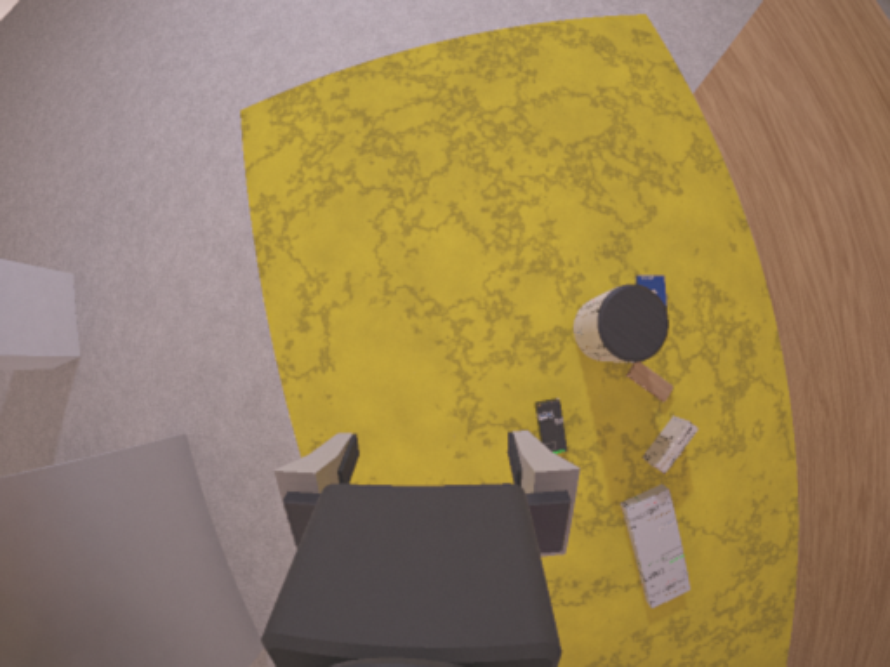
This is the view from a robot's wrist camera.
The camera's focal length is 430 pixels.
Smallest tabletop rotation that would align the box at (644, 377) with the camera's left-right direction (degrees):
34
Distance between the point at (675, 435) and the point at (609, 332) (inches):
6.8
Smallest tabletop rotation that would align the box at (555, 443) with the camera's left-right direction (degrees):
80
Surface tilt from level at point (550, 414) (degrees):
0
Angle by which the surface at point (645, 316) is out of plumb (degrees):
90
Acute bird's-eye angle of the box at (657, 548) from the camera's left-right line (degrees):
70
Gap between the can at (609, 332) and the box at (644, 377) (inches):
0.7
